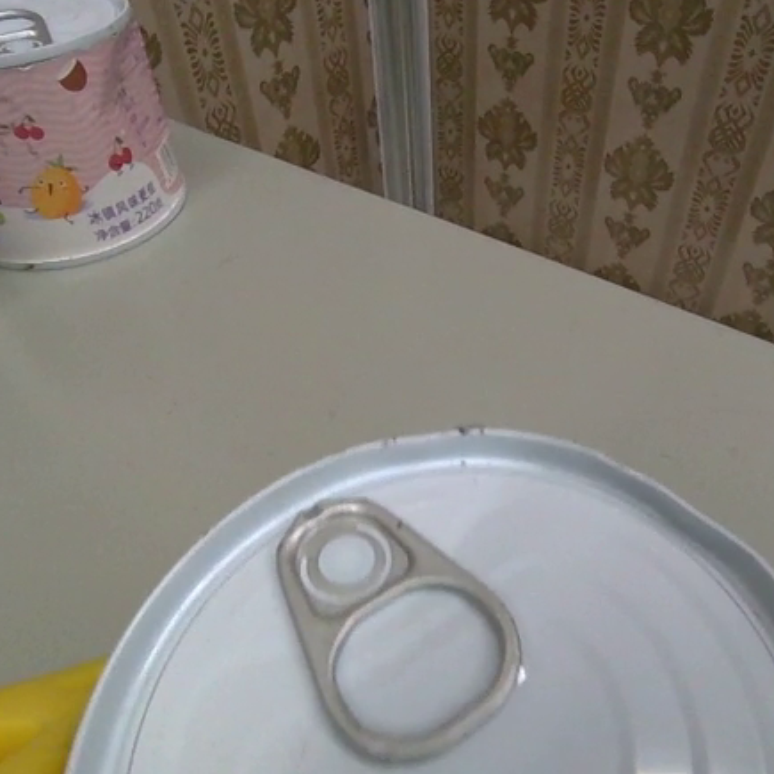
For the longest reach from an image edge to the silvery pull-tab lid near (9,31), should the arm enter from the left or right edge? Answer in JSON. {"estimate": "right"}
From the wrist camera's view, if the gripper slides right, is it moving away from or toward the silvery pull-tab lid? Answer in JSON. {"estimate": "away from"}
